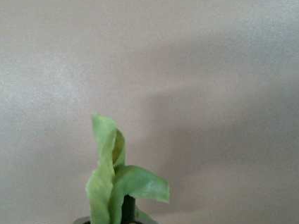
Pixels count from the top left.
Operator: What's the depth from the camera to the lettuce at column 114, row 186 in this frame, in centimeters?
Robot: Close to 12.9cm.
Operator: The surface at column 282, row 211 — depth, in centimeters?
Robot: 25.7cm.
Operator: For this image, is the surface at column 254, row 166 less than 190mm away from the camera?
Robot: no
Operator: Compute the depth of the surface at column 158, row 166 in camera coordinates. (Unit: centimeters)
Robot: Depth: 24.6cm.
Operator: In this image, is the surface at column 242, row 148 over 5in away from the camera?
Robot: yes
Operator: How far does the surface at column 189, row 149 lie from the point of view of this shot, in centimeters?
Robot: It's roughly 24.5cm from the lens.
